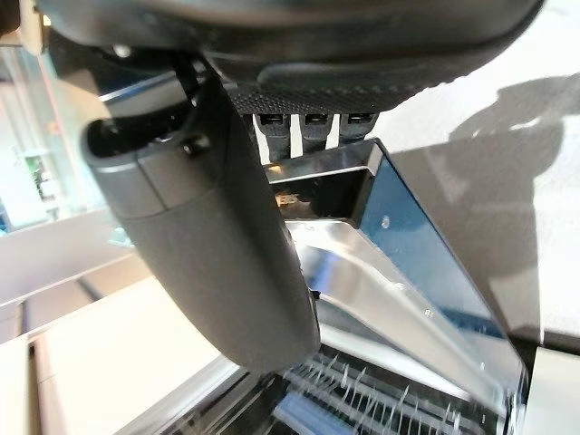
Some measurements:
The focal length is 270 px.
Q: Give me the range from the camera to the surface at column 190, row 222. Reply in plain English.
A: The depth is 6.0 cm.
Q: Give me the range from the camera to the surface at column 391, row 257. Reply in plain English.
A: The depth is 13.3 cm.
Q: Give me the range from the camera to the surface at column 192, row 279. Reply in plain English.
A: The depth is 7.0 cm.
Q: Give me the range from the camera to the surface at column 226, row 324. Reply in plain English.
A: The depth is 8.1 cm.
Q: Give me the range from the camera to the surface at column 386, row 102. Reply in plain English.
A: The depth is 7.8 cm.
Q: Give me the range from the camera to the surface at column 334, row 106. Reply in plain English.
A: The depth is 8.1 cm.
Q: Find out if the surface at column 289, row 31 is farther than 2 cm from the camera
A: yes
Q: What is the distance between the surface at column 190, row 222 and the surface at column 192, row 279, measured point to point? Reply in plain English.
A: About 1.7 cm.
